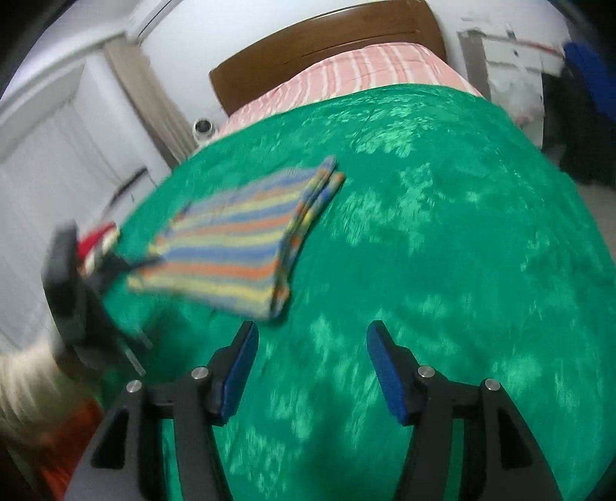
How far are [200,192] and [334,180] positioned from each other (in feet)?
1.259

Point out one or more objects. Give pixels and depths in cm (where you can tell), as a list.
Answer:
- pink striped sheet (370, 73): 90.6 cm
- sweater (235, 239): 31.8 cm
- wooden headboard (320, 42)
- cream sleeve (27, 382)

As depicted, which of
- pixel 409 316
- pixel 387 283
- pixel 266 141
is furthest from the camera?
pixel 266 141

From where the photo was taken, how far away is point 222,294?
0.248 meters

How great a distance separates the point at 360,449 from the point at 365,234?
195mm

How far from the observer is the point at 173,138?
1.921m

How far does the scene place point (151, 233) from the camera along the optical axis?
1.697 feet

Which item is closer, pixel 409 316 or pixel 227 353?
pixel 227 353

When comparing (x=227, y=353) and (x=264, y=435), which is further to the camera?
(x=264, y=435)

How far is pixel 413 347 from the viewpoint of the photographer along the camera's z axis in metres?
0.148

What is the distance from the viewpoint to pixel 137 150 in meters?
1.767

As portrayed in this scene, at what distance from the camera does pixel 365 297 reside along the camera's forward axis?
0.192m

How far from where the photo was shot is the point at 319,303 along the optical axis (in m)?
0.205

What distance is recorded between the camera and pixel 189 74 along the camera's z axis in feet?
5.021

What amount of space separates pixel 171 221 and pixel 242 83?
164.7 cm

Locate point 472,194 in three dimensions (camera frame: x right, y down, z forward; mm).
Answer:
(184, -77, 219)

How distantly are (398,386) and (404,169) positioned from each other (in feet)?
0.971

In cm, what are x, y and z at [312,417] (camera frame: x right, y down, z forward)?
(0.1, 10.7, 14.2)
